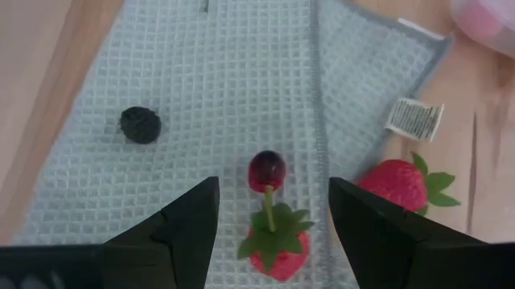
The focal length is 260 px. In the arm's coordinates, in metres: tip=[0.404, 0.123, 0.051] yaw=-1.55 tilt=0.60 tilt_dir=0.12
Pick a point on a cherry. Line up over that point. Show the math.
Cherry: pixel (267, 170)
Spot straight below the gripper: (279, 193)
Gap right in the image ≈ -0.007 m
Gap up in the image ≈ 0.011 m
Image right, in the arm's axes = (cos(yaw), sin(yaw)) = (cos(-1.55), sin(-1.55)) = (0.021, -1.000)
Image up, in the arm's axes = (-sin(yaw), cos(yaw)) = (1.000, 0.021)
Move = gap right × image right + gap up × image up = -0.007 × (0.021, -1.000) + 0.011 × (1.000, 0.021) = (0.011, 0.007) m
New position = tip + move = (0.404, 0.123) + (0.011, 0.007) = (0.415, 0.130) m
Distance to move = √(0.011² + 0.007²) = 0.013 m
Lined up already (within 0.02 m)? 0.013 < 0.02, so yes
